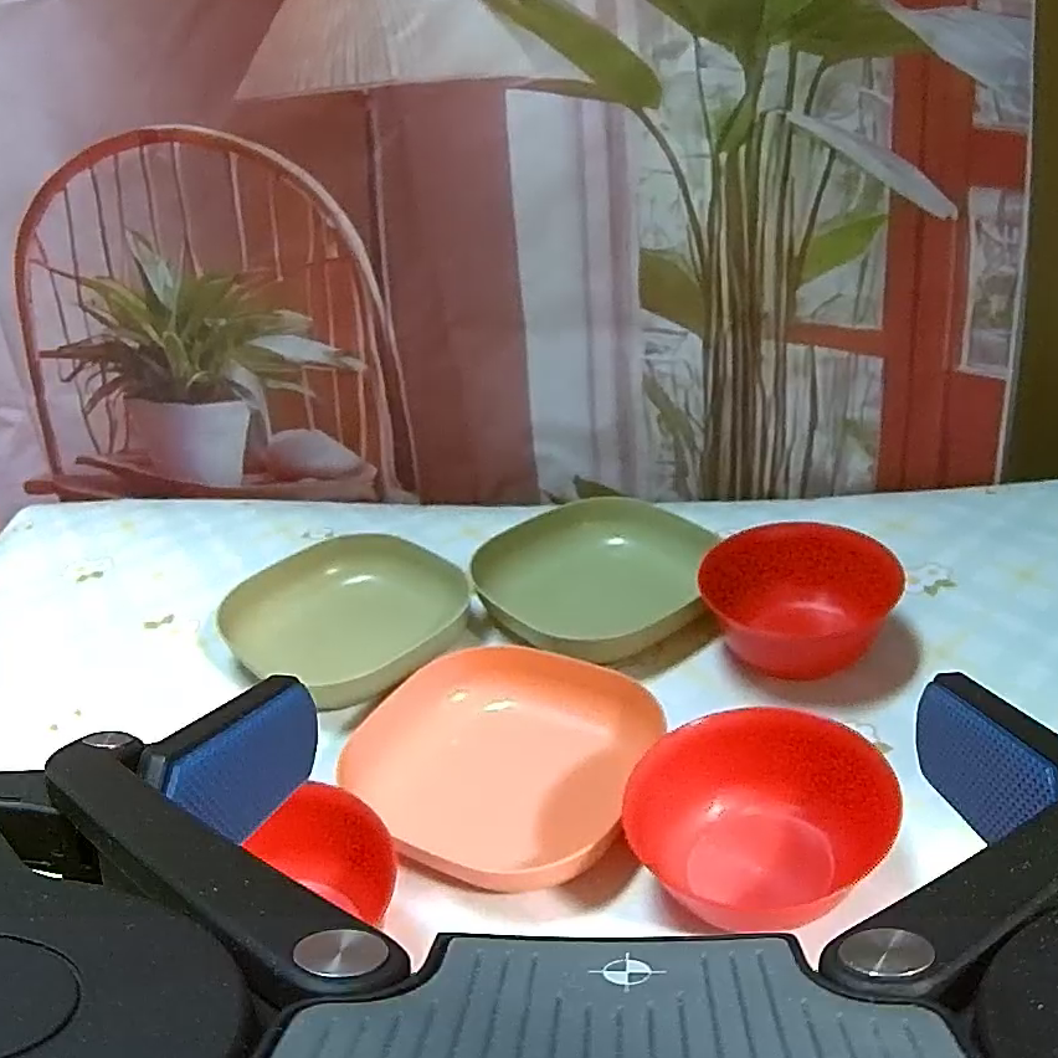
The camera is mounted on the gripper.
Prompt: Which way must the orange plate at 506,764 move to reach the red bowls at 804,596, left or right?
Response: right

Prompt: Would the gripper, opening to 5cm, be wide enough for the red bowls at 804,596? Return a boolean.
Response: false

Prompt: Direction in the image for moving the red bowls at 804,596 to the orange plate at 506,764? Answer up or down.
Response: down

